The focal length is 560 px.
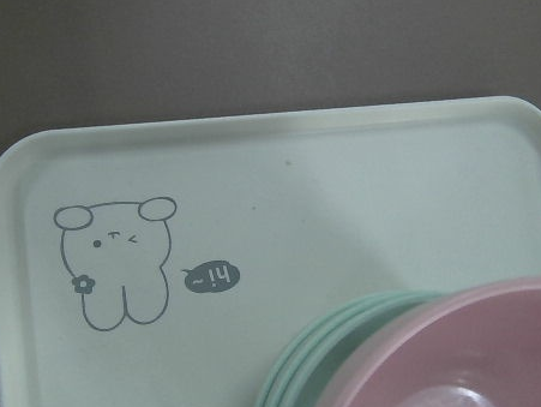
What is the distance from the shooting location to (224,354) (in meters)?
0.280

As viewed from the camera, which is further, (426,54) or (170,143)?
(426,54)

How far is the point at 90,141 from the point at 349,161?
0.449ft

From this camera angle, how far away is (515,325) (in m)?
0.219

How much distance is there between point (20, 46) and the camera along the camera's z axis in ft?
0.919

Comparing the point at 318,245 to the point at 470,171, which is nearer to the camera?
the point at 318,245

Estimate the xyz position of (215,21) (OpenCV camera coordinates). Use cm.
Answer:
(-3.0, -9.8, 30.3)

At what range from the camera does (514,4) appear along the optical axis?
0.343 metres

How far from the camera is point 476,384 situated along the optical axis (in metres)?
0.243

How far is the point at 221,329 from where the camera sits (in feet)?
0.924

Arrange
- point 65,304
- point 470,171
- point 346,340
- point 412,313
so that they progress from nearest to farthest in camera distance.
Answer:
1. point 412,313
2. point 346,340
3. point 65,304
4. point 470,171

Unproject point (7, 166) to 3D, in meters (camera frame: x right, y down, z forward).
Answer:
(-0.126, -0.018, 0.264)

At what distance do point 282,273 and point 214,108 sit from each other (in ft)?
0.309

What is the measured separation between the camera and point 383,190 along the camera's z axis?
30.9 cm

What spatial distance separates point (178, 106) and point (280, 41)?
0.068 meters

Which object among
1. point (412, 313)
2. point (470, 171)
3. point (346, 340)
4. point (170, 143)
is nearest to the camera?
point (412, 313)

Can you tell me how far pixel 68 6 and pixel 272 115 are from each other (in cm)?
11.9

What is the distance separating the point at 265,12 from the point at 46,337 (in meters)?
0.205

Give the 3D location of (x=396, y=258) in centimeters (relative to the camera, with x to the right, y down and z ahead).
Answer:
(6.8, 3.0, 30.6)

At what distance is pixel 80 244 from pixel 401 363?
0.526 feet

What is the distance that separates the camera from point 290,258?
294mm

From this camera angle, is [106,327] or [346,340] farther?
[106,327]

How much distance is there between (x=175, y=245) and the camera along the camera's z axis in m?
0.282
